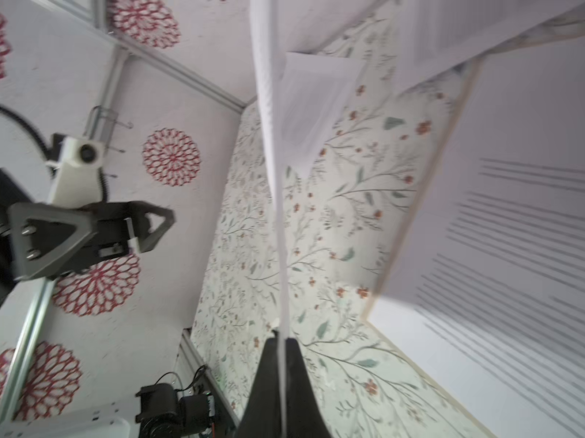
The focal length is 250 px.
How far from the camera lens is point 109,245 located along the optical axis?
0.302 metres

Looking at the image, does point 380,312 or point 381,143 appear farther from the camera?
point 381,143

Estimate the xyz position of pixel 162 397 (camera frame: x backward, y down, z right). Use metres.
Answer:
(-0.461, 0.317, -0.248)

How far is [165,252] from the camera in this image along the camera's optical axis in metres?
0.751

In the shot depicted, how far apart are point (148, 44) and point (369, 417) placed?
35.91 inches

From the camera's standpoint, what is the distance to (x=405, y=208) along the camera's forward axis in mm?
292

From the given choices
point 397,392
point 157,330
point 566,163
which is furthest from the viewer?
point 157,330

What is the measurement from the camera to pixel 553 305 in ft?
0.619

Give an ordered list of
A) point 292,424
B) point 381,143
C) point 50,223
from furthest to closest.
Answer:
point 381,143 > point 50,223 > point 292,424

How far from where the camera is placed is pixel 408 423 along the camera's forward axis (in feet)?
0.801

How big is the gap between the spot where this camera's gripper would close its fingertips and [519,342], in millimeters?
210

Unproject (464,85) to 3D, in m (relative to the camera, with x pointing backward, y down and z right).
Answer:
(-0.272, -0.137, 0.187)

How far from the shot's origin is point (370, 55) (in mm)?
395

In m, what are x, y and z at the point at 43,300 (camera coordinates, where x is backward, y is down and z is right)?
(-0.553, 0.178, -0.584)

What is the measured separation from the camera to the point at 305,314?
0.382m

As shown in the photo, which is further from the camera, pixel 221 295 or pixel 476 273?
pixel 221 295

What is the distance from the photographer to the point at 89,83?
61.7cm

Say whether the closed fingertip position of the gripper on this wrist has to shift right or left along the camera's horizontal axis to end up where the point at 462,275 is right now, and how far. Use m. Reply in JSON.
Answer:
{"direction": "right", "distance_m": 0.162}

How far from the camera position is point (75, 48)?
59.8 cm

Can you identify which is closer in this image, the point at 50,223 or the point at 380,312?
the point at 50,223

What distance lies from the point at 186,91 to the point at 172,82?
0.149 ft

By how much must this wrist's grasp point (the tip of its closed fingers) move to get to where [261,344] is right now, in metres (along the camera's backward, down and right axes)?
(-0.357, 0.167, -0.053)

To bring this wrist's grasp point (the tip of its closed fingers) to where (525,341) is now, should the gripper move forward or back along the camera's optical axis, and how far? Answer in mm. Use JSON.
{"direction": "forward", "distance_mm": 100}

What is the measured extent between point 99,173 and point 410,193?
1.245ft

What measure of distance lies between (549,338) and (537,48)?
23.4 centimetres

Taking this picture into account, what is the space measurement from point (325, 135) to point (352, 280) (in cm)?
24.6

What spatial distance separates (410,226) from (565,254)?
0.387 feet
